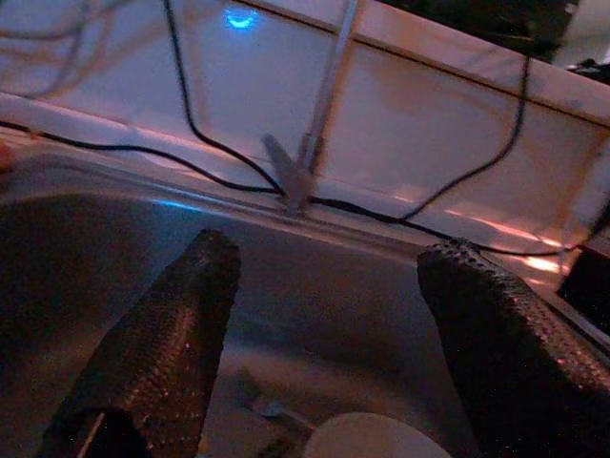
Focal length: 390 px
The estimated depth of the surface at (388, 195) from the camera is 50.1 centimetres.
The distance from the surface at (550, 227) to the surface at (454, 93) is 23.5 centimetres.
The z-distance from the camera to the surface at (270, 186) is 46.9 centimetres.
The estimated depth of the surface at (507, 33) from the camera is 40.2 centimetres.
